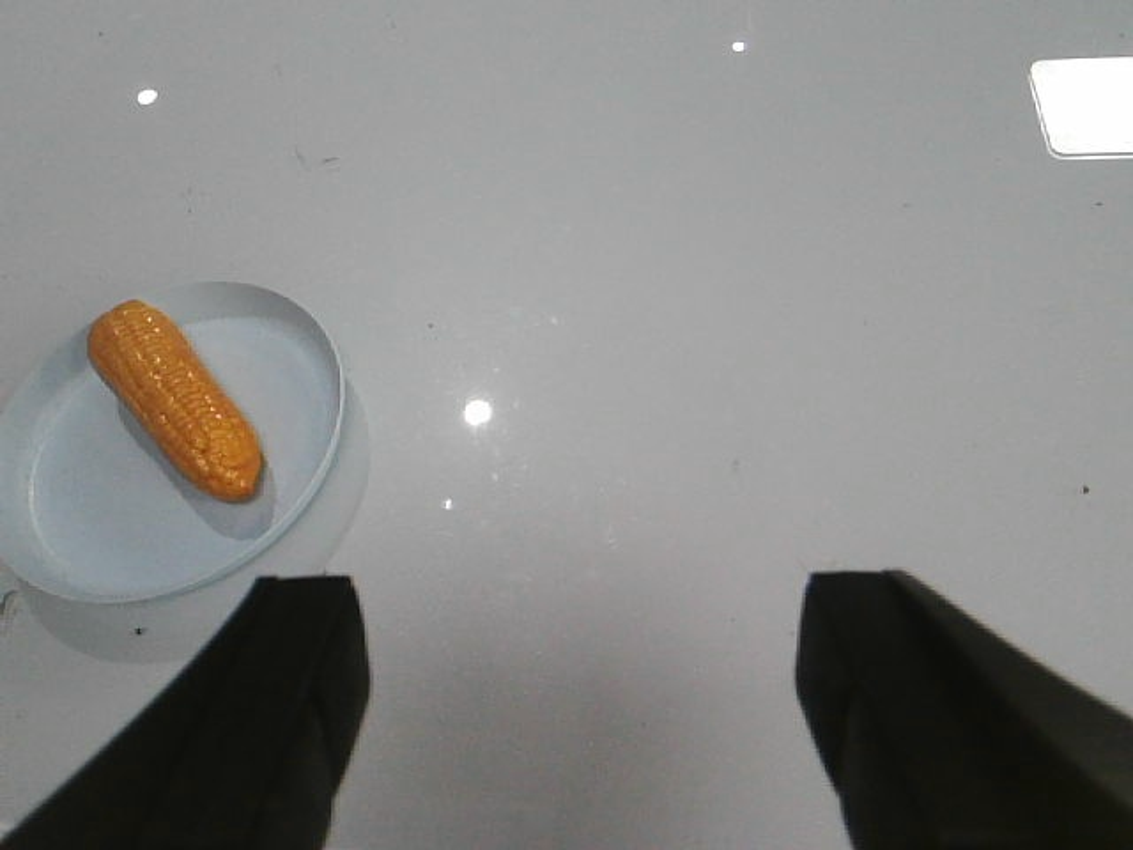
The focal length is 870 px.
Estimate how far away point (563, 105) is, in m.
0.556
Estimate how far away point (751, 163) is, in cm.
51.1
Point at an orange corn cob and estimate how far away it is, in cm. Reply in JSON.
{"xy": [138, 353], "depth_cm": 43.8}
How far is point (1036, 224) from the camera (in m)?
0.464
